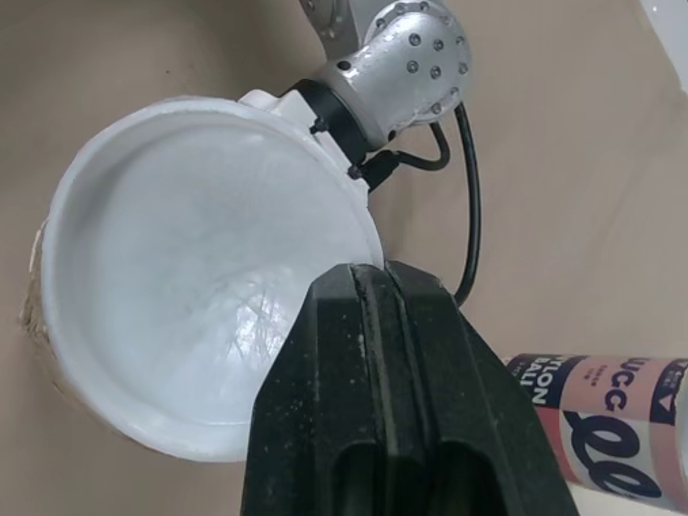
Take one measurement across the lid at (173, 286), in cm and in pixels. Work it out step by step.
Real size ≈ 6.3 cm
Edges: (89, 404), (294, 121)
Size in pixels = √((294 - 89)² + (404 - 121)²) = 349 px
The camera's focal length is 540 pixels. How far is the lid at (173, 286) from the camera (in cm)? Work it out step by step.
Distance from the camera = focal length · real size / size in pixels = 540 · 6.3 / 349 = 9.7 cm
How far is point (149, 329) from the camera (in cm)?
10.2
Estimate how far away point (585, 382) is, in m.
0.26
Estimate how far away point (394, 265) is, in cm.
9.0
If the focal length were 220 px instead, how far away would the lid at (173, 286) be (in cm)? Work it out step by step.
Distance from the camera = focal length · real size / size in pixels = 220 · 6.3 / 349 = 4.0 cm
